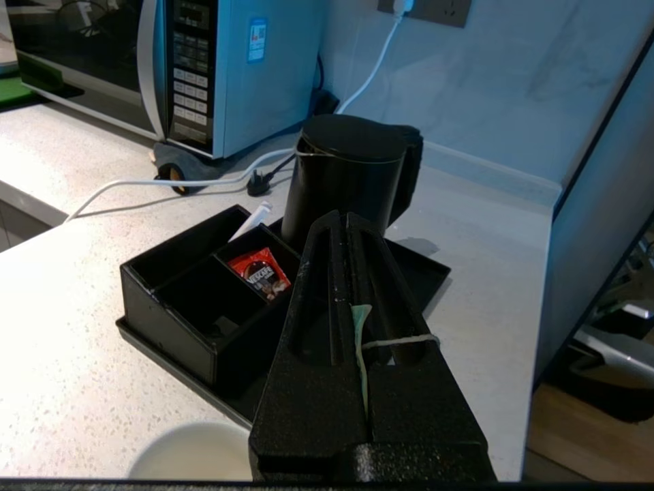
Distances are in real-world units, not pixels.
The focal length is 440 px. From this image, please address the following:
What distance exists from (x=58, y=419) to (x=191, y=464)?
0.549ft

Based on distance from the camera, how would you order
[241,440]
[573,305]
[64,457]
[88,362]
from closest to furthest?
[241,440] → [64,457] → [88,362] → [573,305]

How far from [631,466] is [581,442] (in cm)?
15.6

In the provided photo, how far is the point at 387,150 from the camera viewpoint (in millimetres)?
474

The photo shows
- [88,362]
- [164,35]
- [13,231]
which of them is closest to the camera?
[88,362]

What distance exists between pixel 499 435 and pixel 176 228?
1.516ft

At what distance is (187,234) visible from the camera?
450 millimetres

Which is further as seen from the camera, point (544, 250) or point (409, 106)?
point (409, 106)

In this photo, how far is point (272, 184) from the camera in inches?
29.86

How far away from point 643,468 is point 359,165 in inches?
64.10

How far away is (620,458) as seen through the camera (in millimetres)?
1468

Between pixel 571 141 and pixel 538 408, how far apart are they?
1088 mm

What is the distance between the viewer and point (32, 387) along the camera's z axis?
1.236ft

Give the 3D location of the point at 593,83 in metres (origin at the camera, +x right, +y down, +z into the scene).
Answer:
(0.454, -0.277, 0.776)

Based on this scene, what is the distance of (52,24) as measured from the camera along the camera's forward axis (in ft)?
2.45

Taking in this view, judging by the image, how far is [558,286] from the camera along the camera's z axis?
955 millimetres

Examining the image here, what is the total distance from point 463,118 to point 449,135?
0.137ft

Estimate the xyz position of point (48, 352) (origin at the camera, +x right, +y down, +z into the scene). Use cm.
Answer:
(-26.6, 10.2, 40.9)

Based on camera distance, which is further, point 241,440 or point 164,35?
point 164,35

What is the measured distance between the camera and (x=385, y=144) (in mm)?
486

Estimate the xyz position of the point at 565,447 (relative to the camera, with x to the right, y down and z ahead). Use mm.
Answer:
(772, 655, 1450)

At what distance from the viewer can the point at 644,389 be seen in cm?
153.5

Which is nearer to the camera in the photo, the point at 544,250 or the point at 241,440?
the point at 241,440
